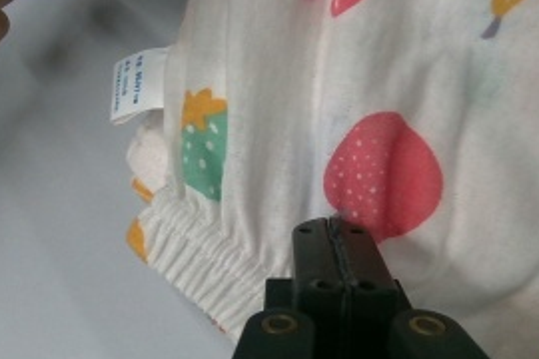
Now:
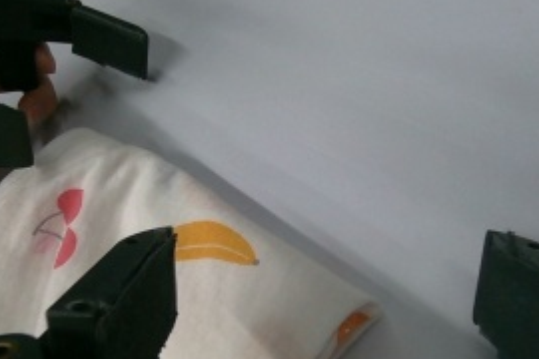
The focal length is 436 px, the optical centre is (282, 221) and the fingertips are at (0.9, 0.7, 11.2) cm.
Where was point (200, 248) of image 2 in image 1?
out of view
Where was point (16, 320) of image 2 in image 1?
[292, 94]
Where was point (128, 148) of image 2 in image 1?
out of view
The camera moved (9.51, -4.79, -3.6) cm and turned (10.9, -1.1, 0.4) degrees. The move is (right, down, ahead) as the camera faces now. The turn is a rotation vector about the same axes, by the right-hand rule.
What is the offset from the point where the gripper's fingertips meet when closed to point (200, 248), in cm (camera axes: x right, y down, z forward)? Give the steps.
In image 1: out of view, so can't triangulate
Depth ≈ 13.3 cm
Right of the camera = (x − centre x) × depth ÷ focal length = (200 − 282) × 13.3 ÷ 436 = -2.5 cm
Down from the camera = (y − centre y) × depth ÷ focal length = (248 − 221) × 13.3 ÷ 436 = 0.8 cm
Offset = (right, down, depth) − fingertips = (-2.5, 0.8, 13.3) − (0.9, 0.7, 11.2) = (-3.4, 0.1, 2.1) cm
Would closing now pinch that exact spot? no
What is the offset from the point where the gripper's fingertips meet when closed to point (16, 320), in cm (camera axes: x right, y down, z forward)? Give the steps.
In image 1: (292, 94)
Lens distortion: small
Corrected for the turn = (292, 94) rotated by (-10.9, 1.1, -0.4) degrees = (299, 180)
Parallax in x = 299 − 16 = 283 px
Pixels from centre = 299 − 282 = 17 px
Depth = (focal length × move right − pixels from centre × move ahead) ÷ parallax = (436 × 9.51 − 17 × (-3.6)) ÷ 283 = (4146.36 − (-61.2)) ÷ 283 = 4207.56 ÷ 283 = 14.9 cm
Right of the camera = (x − centre x) × depth ÷ focal length = (16 − 282) × 14.9 ÷ 436 = -9.1 cm
Down from the camera = (y − centre y) × depth ÷ focal length = (320 − 221) × 14.9 ÷ 436 = 3.4 cm
Offset = (right, down, depth) − fingertips = (-9.1, 3.4, 14.9) − (0.9, 0.7, 11.2) = (-10.0, 2.7, 3.7) cm
Would closing now pinch that exact spot? no
